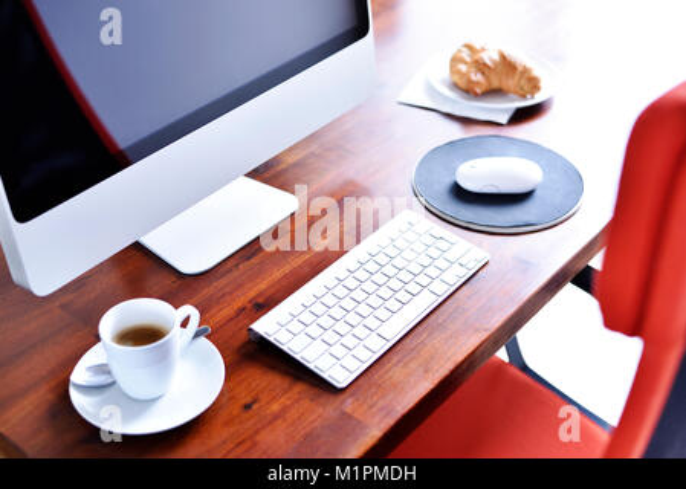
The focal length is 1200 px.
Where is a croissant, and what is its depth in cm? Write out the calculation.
Location: (492, 72)
Edge pixels: (451, 61), (540, 83)
Apparent size = sqrt((540 - 451)^2 + (83 - 61)^2) = 92 px
True size ≈ 12.3 cm
Distance = focal length * true size / apparent size = 1200 * 12.3 / 92 = 160.4 cm
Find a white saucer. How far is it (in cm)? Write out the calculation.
Location: (159, 410)
Edge pixels: (78, 411), (223, 378)
Apparent size = sqrt((223 - 78)^2 + (411 - 378)^2) = 149 px
True size ≈ 14.9 cm
Distance = focal length * true size / apparent size = 1200 * 14.9 / 149 = 120.0 cm
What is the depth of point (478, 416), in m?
1.435
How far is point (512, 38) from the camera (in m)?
1.783
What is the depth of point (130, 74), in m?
1.239
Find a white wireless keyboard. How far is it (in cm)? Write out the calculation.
Location: (370, 297)
Edge pixels: (287, 352), (459, 239)
Apparent size = sqrt((459 - 287)^2 + (352 - 239)^2) = 206 px
True size ≈ 22.3 cm
Distance = focal length * true size / apparent size = 1200 * 22.3 / 206 = 129.9 cm
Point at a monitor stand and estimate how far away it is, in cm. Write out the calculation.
Location: (219, 225)
Edge pixels: (156, 254), (287, 193)
Apparent size = sqrt((287 - 156)^2 + (254 - 193)^2) = 145 px
True size ≈ 17.1 cm
Distance = focal length * true size / apparent size = 1200 * 17.1 / 145 = 141.5 cm
